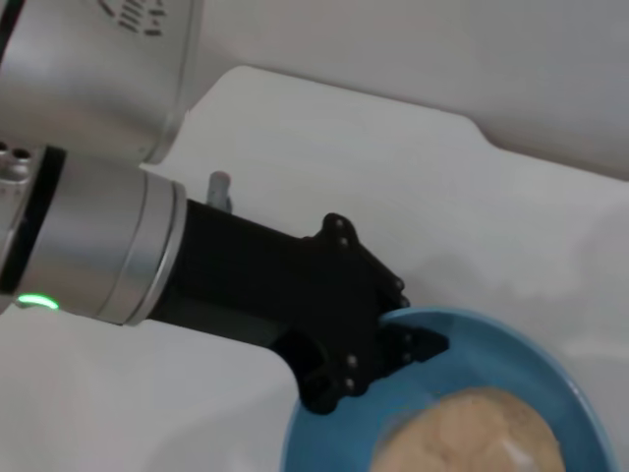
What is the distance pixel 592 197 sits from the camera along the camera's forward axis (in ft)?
1.39

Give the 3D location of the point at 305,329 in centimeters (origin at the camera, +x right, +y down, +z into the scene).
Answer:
(-0.7, 4.1, 26.4)

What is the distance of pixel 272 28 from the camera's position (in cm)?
60.4

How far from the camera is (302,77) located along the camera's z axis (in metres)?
0.67

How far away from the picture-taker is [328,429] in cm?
34.5

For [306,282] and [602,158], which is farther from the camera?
[602,158]

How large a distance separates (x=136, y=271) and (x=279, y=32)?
438 mm

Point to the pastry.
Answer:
(472, 433)

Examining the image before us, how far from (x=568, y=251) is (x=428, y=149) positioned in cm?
16.5

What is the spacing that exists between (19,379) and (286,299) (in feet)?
1.57

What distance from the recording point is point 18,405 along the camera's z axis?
1.950ft

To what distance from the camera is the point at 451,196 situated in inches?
19.15

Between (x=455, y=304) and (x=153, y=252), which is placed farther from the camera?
(x=455, y=304)

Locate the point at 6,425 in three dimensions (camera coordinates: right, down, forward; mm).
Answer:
(-307, 184, 586)

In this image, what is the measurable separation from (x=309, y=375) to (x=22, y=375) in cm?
46.1

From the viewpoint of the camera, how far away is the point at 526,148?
51.0 cm

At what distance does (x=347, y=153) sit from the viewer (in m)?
0.58

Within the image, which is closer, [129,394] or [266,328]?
[266,328]
